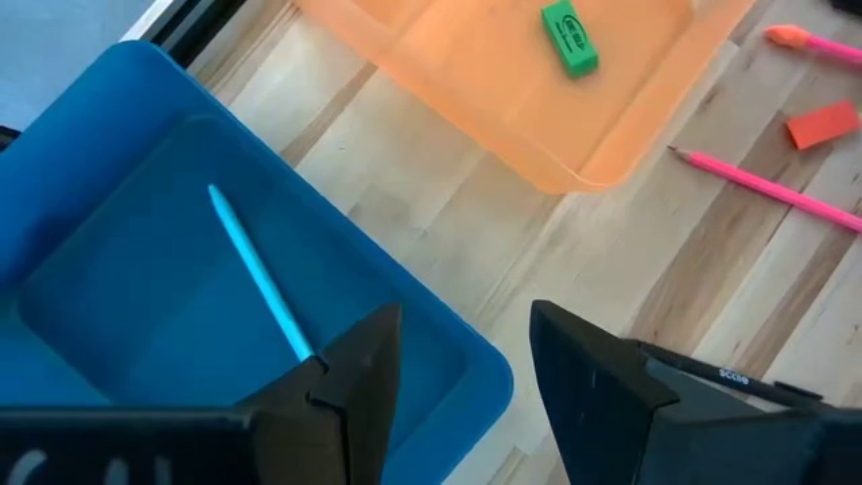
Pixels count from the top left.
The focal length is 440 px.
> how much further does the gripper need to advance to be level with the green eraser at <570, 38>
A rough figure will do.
Roughly 21 cm.
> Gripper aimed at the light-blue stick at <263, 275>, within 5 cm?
nope
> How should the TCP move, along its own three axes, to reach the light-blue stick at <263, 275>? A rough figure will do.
You'd move 11 cm to the left, 5 cm down and 14 cm forward.
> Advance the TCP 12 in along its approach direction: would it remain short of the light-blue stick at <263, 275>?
nope
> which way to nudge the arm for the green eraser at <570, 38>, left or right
My answer: right.
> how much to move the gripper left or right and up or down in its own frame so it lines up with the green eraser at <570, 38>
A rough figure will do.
The sideways and vertical offset from the gripper's axis to the green eraser at <570, 38> is 8 cm to the right and 9 cm up.
